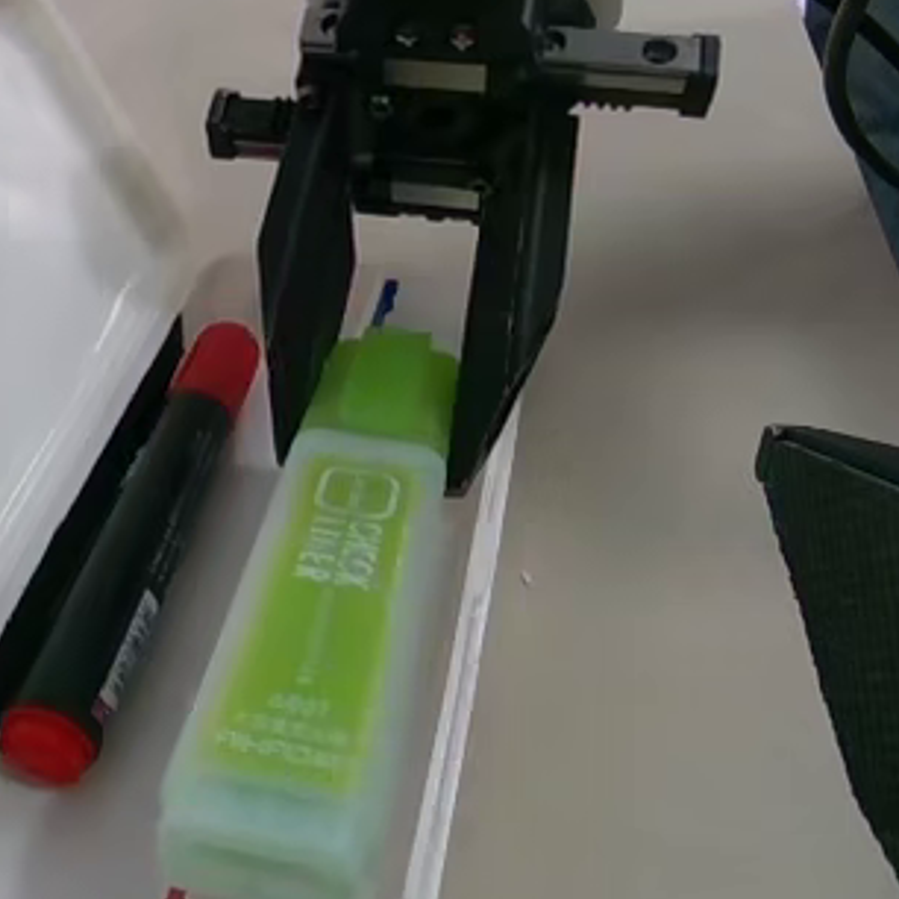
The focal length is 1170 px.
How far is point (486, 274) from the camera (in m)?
0.210
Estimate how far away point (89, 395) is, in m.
0.267
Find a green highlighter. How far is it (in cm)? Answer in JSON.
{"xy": [318, 624], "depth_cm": 17.6}
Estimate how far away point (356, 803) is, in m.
0.157
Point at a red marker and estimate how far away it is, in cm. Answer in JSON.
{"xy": [118, 556], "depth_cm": 24.0}
